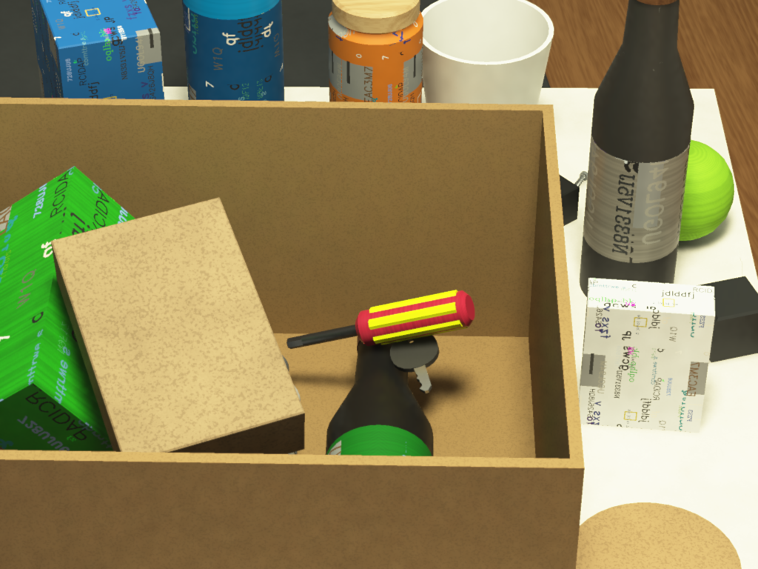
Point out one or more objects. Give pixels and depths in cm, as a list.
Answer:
- cube (734, 319): 124.0 cm
- screwdriver (400, 321): 117.3 cm

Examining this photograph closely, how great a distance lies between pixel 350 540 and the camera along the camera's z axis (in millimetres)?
970

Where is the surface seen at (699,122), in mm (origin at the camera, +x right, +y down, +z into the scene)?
(228, -115, 1464)

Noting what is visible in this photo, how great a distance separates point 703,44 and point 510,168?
6.860 feet

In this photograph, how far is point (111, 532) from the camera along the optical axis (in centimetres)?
96.9

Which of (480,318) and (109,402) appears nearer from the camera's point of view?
(109,402)

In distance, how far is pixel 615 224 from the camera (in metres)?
1.257

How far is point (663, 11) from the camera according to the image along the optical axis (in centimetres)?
117.9

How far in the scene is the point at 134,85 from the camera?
122.9 cm

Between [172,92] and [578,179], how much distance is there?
12.08 inches

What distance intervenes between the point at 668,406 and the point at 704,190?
179mm

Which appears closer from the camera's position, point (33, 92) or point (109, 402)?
point (109, 402)

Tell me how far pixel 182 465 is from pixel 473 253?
34.1cm

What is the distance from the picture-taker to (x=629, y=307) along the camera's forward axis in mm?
1157

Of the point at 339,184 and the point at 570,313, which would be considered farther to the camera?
the point at 339,184

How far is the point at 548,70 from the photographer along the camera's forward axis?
3.158 meters

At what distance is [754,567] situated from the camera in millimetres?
1124

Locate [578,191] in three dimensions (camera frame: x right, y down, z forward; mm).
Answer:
(131, -61, 1357)
